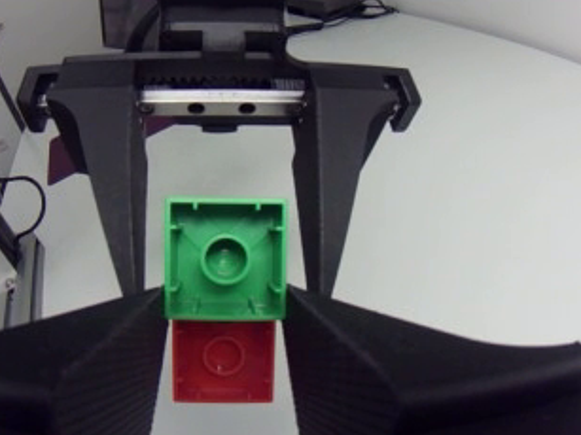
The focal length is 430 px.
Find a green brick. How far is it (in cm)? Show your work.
Location: (224, 233)
Edge pixels: (224, 320), (226, 199)
Apparent span = √((226 - 224)² + (320 - 199)²) = 121 px
True span ≈ 3.2 cm
Depth = focal length · true span / apparent span = 430 · 3.2 / 121 = 11.4 cm
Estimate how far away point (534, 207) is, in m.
0.345
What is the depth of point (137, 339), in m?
0.081
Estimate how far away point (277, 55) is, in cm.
15.8
